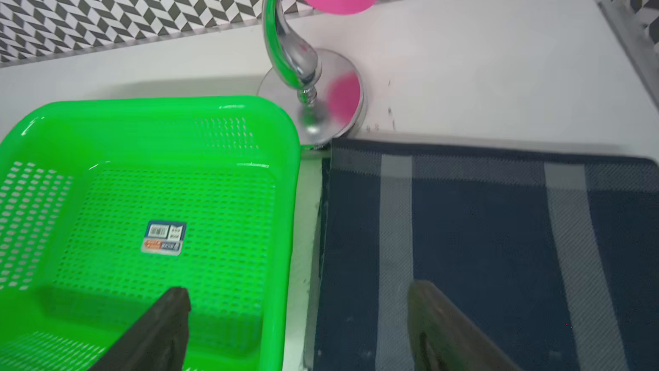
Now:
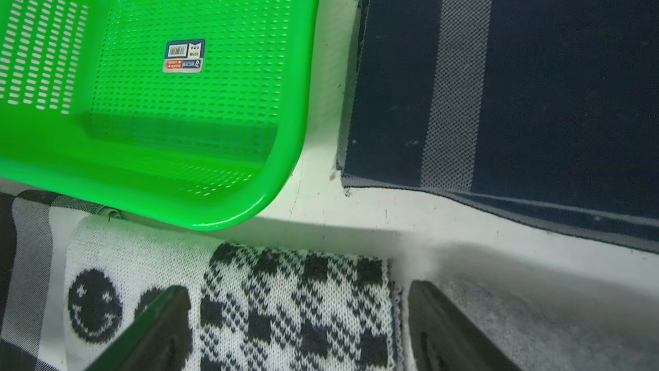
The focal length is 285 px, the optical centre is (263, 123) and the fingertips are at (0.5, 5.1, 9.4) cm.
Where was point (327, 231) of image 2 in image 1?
out of view
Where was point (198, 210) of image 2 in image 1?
out of view
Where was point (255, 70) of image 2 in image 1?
[231, 258]
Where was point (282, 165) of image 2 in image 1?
out of view
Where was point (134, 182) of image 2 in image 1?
out of view
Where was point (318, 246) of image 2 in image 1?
out of view
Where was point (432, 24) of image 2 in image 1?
[374, 245]
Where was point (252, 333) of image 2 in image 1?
out of view
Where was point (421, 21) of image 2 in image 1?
[366, 242]
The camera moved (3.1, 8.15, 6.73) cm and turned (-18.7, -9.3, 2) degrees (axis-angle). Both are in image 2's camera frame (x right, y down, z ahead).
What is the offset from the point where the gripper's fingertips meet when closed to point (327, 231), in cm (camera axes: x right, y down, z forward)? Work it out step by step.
In image 1: out of view, so can't triangulate
Depth ≈ 23.4 cm
Right of the camera ≈ 5.3 cm
Down from the camera ≈ 8.3 cm
From the fingertips = (right, down, depth) - fingertips = (5.3, 8.3, 23.4) - (0.5, 5.1, 9.4) = (4.8, 3.2, 14.0) cm
Would the fingertips close on that exact spot? no
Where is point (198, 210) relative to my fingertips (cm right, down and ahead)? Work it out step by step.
In image 1: out of view, so can't triangulate
Depth ≈ 17.2 cm
Right of the camera ≈ -3.9 cm
Down from the camera ≈ 4.9 cm
From the fingertips = (right, down, depth) - fingertips = (-3.9, 4.9, 17.2) - (0.5, 5.1, 9.4) = (-4.4, -0.2, 7.8) cm
Would the fingertips close on that exact spot? no
